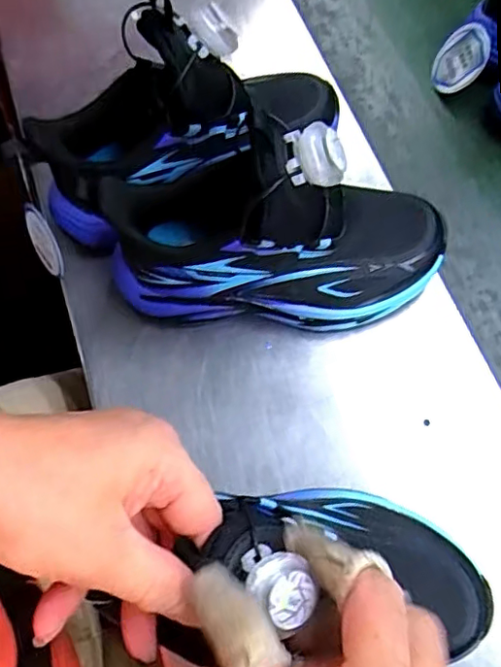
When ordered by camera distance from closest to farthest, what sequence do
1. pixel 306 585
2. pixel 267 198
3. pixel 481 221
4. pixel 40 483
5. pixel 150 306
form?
pixel 40 483 < pixel 306 585 < pixel 267 198 < pixel 150 306 < pixel 481 221

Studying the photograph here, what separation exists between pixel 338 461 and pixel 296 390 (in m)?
0.049

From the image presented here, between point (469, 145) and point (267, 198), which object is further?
point (469, 145)

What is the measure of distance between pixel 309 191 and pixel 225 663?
0.209 m

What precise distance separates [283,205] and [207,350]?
12.8cm

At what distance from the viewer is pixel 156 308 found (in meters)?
0.357

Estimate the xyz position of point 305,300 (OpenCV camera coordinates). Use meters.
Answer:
(0.033, -0.020, 0.347)

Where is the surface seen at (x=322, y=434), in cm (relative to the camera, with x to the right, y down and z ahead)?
(4.3, 6.1, 34.6)

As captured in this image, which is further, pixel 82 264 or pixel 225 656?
pixel 82 264

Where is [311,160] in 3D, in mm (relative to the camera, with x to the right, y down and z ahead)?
(29, -82, 274)

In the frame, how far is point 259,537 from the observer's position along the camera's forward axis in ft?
0.772

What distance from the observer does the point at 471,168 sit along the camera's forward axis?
0.437 meters

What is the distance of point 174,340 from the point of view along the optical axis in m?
0.377

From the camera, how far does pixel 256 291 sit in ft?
1.116

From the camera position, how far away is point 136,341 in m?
0.379

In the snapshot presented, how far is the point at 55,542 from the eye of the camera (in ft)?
0.608

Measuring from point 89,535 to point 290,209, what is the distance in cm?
17.2

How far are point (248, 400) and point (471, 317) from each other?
0.536ft

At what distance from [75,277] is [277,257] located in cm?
14.8

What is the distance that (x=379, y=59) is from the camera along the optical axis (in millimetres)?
477

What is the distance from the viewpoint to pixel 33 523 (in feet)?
0.597

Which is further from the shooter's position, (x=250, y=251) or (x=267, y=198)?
(x=250, y=251)

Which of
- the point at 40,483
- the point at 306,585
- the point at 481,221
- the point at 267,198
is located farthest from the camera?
the point at 481,221
